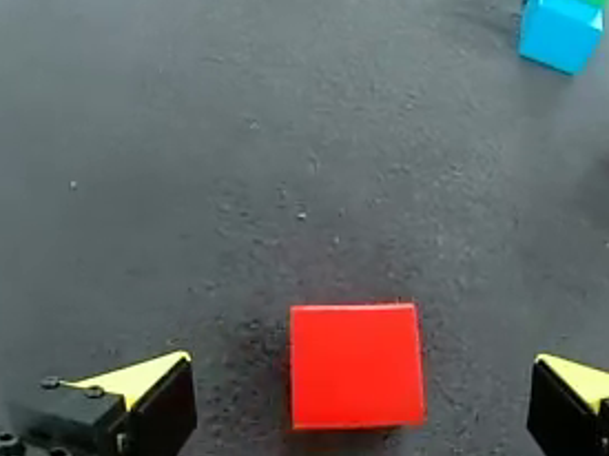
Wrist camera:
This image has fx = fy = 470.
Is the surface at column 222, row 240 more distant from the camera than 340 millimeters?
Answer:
No.
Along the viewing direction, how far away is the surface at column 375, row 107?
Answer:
~169 millimeters.
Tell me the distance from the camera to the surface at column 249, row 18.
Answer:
~188 millimeters.
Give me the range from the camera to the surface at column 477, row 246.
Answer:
~147 millimeters.
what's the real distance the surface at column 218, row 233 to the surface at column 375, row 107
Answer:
~74 millimeters.
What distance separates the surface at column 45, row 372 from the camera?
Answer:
~132 millimeters.
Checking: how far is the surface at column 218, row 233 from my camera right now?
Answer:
~150 millimeters.
